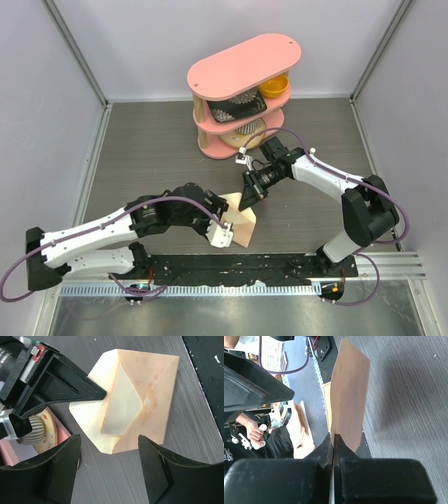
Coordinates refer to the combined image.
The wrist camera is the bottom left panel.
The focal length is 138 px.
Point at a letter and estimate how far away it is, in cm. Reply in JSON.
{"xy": [122, 406], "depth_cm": 20.1}
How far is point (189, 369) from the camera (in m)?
0.241
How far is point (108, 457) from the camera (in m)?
0.391
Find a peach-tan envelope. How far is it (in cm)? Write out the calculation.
Position in the image: (154, 382)
Opposite edges: (111, 454), (130, 350)
Span in pixels = sqrt((130 - 111)^2 + (454 - 350)^2) = 106 px
Real span: about 15.3 cm
Depth = focal length * real span / span in pixels = 138 * 15.3 / 106 = 19.9 cm
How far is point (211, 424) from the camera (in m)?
0.236
